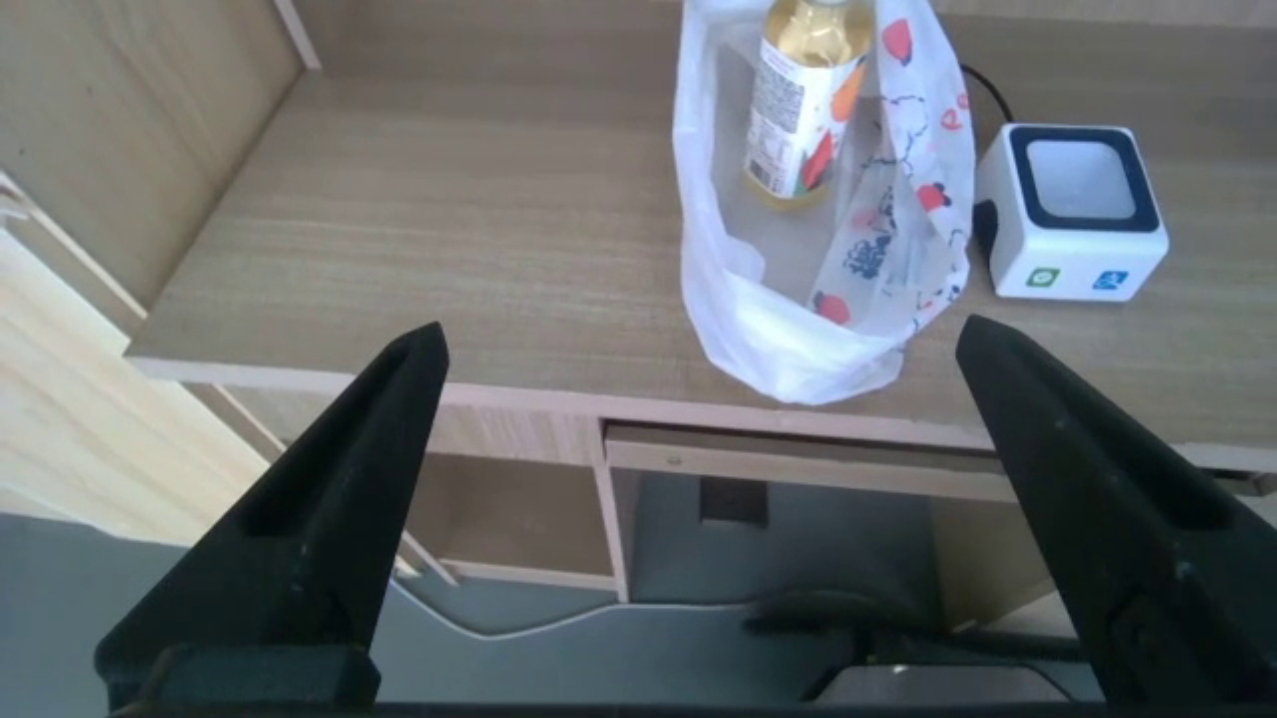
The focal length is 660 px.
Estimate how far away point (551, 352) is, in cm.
43.8
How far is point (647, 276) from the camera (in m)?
0.475
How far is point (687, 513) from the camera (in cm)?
110.7
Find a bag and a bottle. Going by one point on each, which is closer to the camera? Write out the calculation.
Bag: at (819, 282), depth ~ 46.0 cm
Bottle: at (819, 32), depth ~ 39.9 cm
Comparison: 39.9 < 46.0
Closer: bottle
